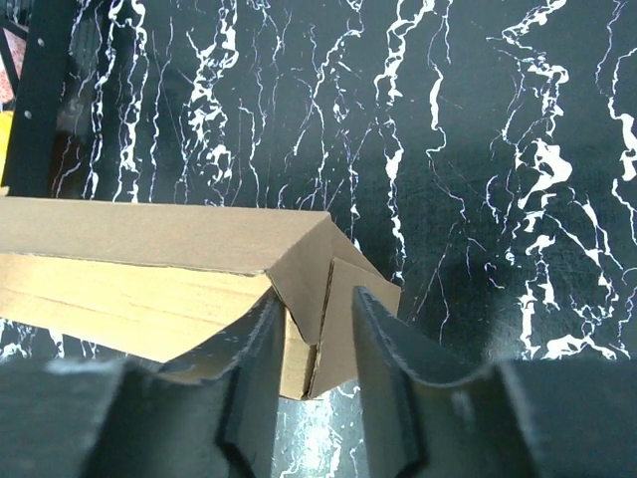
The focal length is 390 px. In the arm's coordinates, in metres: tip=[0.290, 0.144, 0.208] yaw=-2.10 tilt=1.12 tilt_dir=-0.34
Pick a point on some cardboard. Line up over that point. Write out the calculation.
Cardboard: at (204, 253)
Going straight down, the gripper lands at: (318, 294)
Offset right in the picture ≈ -0.031 m
Offset up in the picture ≈ 0.013 m
Picture right, in the arm's axes = (cos(yaw), sin(yaw)) = (cos(-2.10), sin(-2.10)) = (-0.505, -0.863)
Picture up, in the arm's axes = (-sin(yaw), cos(yaw)) = (0.863, -0.505)
Move = offset right × picture right + offset up × picture up = -0.031 × (-0.505, -0.863) + 0.013 × (0.863, -0.505) = (0.027, 0.020) m
New position = tip + move = (0.290, 0.144) + (0.027, 0.020) = (0.317, 0.164) m
Length of the move = √(0.027² + 0.020²) = 0.034 m
Lined up before the move (within 0.02 m)? 0.034 ≥ 0.02, so no
